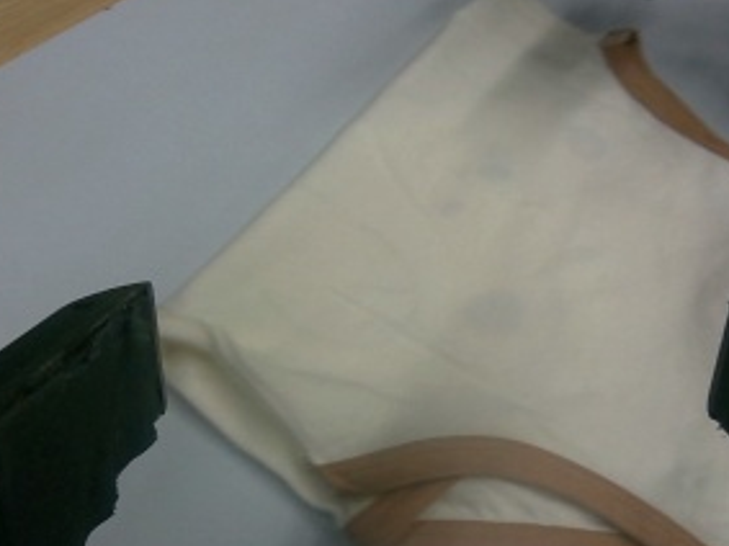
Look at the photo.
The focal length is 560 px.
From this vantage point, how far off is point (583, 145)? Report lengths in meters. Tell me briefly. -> Point (583, 145) sits 0.266 meters from the camera.
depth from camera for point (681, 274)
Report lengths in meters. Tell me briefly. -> From the viewpoint of this photo, point (681, 274) is 0.230 meters away.
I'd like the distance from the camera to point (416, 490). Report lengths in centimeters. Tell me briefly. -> Relative to the camera, point (416, 490) sits at a depth of 17.5 centimeters.
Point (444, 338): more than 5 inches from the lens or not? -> yes
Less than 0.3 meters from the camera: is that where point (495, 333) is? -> yes
